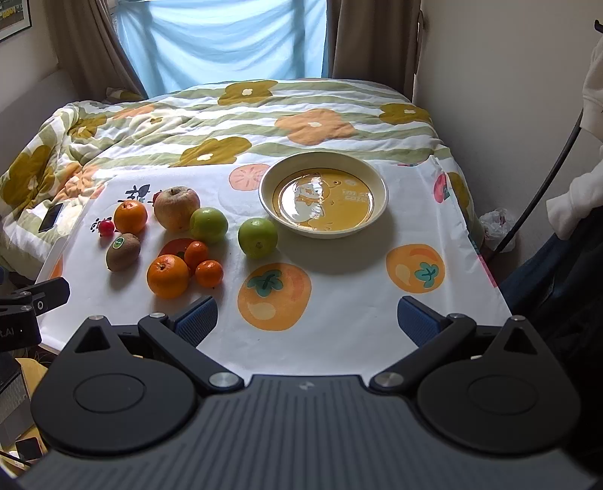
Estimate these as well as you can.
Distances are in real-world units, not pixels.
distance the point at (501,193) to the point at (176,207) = 981 millimeters
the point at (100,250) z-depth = 382 millimeters
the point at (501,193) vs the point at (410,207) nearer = the point at (410,207)
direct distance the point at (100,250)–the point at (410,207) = 528 millimeters
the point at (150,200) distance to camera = 459 millimeters
